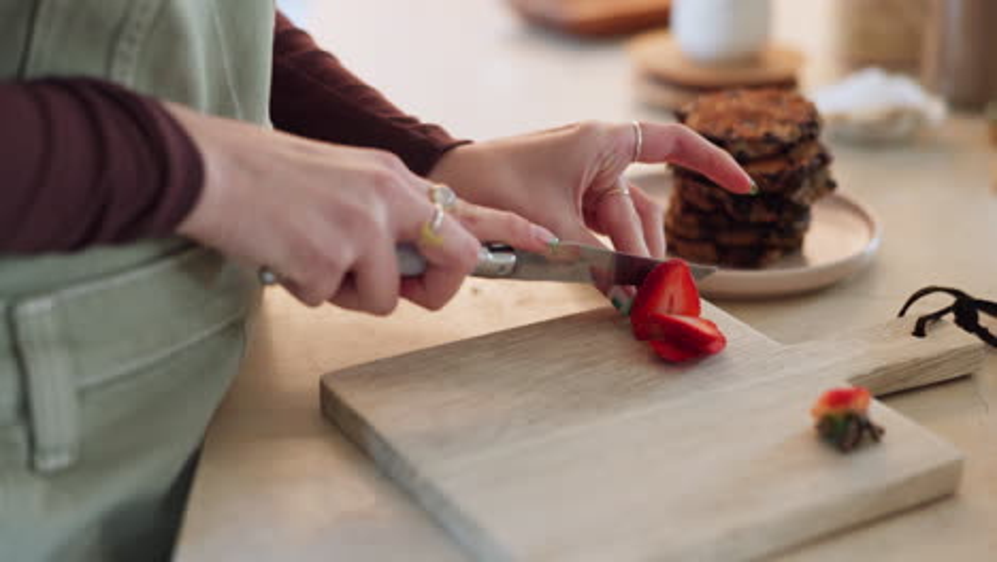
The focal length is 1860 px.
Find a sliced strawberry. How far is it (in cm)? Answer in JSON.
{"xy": [684, 335], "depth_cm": 86.0}
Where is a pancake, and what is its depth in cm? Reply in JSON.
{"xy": [755, 203], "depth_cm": 100.3}
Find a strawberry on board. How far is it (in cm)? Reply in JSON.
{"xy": [674, 316], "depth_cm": 86.9}
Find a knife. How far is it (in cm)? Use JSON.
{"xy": [542, 265], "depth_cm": 87.1}
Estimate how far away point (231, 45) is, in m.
0.834
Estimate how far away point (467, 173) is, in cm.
92.5
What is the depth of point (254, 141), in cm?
76.5
